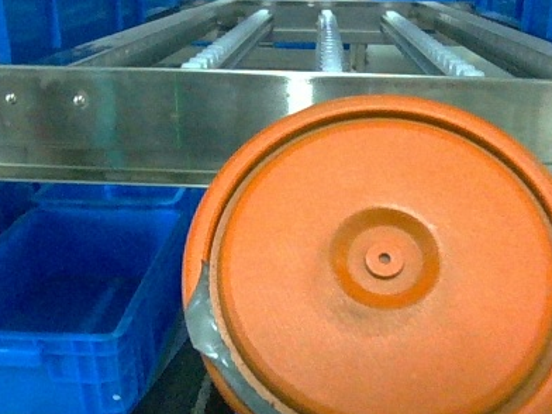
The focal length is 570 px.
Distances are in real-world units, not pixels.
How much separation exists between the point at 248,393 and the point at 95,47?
556 mm

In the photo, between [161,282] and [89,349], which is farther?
[161,282]

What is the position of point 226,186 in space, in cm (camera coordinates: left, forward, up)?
(0.6, 7.1, 0.3)

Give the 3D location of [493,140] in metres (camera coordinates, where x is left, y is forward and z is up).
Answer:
(-0.027, 0.068, 0.008)

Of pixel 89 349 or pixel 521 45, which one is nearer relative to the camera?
pixel 521 45

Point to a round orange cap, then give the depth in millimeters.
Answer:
(387, 271), 67 millimeters

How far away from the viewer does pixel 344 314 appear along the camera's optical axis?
2.64 inches

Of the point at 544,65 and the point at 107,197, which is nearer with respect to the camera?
the point at 544,65

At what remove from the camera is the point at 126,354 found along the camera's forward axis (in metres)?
0.798

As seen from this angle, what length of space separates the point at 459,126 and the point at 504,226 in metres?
0.013

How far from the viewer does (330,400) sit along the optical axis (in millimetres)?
65

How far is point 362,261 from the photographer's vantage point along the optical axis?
0.068 metres

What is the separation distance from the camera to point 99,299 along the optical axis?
1.142m

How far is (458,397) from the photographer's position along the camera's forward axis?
0.064m

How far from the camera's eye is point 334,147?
0.229 feet

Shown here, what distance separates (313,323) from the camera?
67 mm

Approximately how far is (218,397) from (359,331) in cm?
2.3
